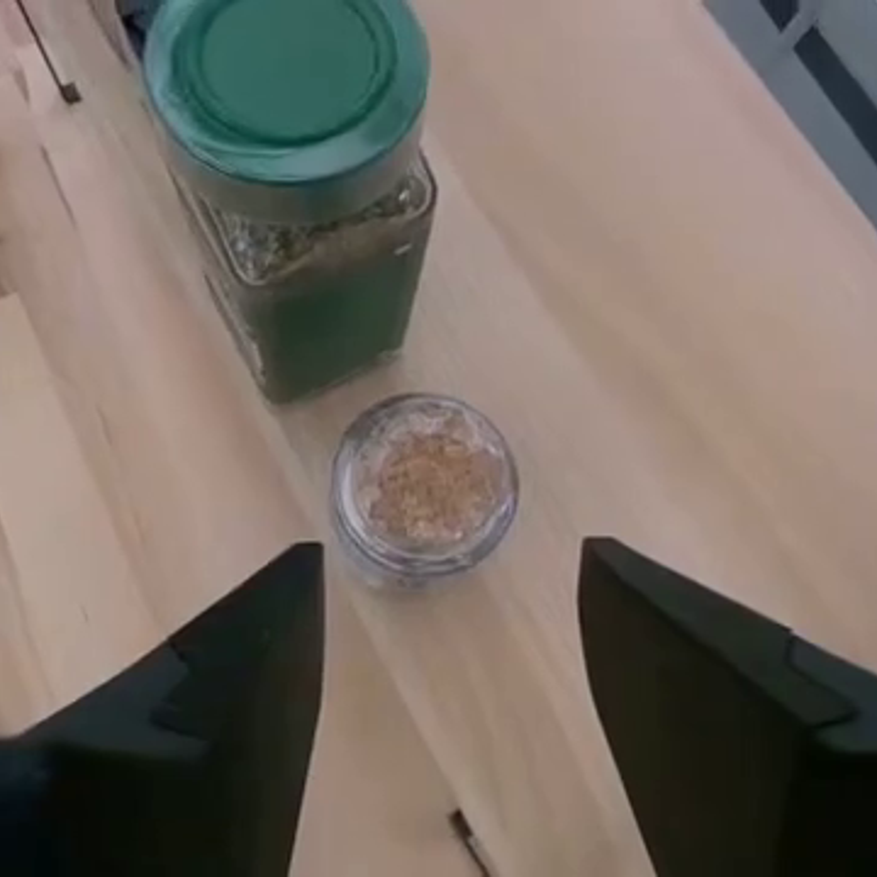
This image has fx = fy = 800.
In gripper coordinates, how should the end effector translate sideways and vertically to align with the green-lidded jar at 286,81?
26 millimetres left, then 65 millimetres up

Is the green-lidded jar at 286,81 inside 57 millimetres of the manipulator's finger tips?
no

